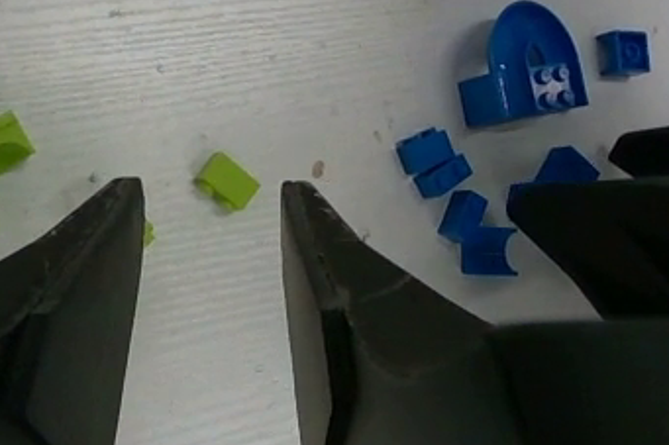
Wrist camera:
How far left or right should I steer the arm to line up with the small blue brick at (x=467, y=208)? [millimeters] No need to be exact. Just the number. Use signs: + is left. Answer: -77
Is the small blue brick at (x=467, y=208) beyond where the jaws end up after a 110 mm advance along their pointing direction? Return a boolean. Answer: False
